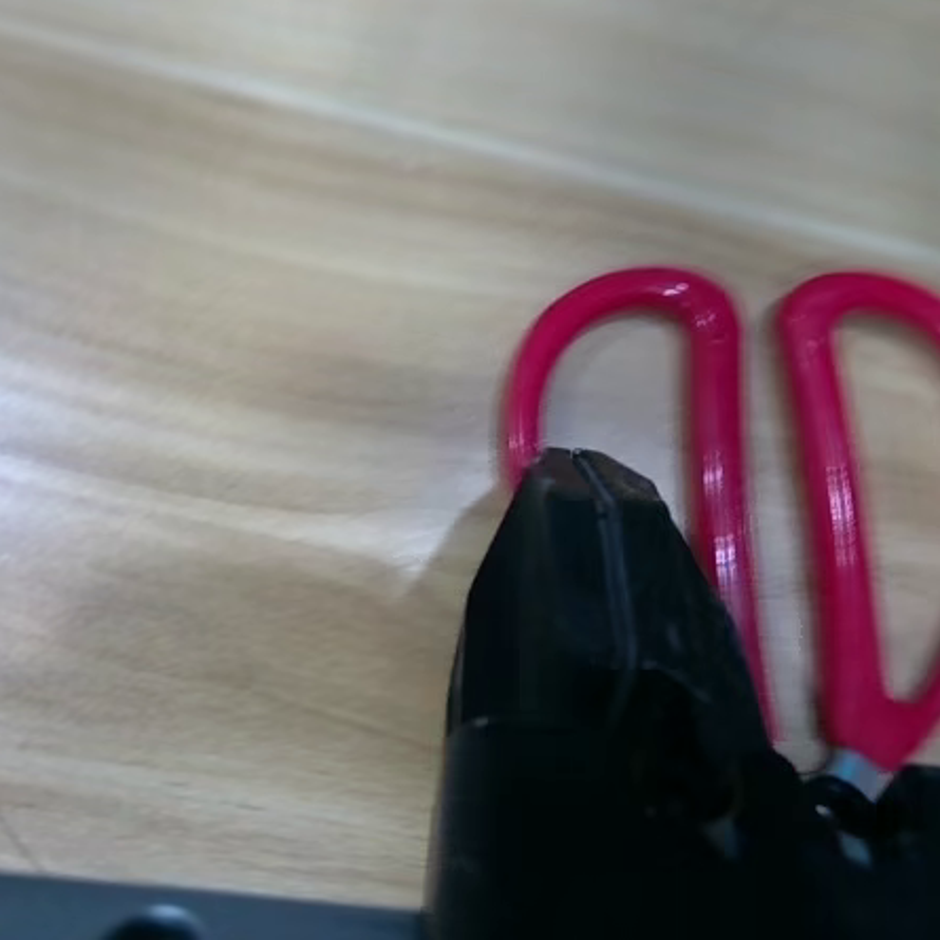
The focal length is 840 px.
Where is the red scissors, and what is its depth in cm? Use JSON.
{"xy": [875, 729], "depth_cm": 12.6}
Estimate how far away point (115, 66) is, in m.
0.16
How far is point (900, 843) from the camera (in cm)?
6.2
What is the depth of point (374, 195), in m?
0.15
